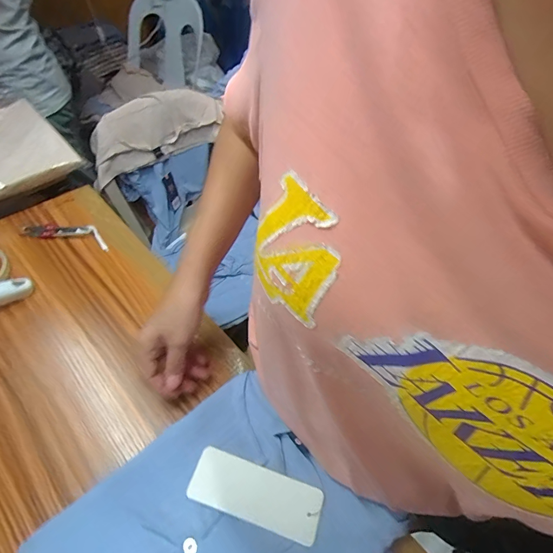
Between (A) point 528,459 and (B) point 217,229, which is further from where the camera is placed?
(B) point 217,229

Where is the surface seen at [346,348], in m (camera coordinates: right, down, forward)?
(0.035, 0.035, 0.179)

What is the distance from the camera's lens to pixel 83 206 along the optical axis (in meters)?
0.591

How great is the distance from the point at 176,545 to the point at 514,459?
0.287m

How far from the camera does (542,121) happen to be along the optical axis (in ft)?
0.381

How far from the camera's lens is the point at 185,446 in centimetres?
35.0

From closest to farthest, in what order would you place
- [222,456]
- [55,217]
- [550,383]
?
[550,383]
[222,456]
[55,217]

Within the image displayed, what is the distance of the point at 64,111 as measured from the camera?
106.4 cm

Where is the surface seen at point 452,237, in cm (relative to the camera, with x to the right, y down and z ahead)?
(6.5, -1.4, 13.5)

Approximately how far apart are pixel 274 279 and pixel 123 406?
303mm

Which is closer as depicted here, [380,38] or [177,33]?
[380,38]

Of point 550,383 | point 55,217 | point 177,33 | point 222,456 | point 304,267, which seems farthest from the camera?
point 177,33

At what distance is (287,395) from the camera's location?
0.318m

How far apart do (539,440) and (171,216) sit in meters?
1.122

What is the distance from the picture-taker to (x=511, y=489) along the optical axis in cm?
14.3

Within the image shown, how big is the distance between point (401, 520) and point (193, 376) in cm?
25.0

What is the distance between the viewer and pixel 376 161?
0.149m

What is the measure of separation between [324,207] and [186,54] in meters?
2.073

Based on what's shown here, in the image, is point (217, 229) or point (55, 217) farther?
point (55, 217)

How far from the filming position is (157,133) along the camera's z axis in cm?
101.1

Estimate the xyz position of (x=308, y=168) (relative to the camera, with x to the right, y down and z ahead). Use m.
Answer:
(0.015, -0.051, 0.171)

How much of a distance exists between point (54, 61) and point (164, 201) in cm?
47.2

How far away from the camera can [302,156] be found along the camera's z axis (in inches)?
6.88
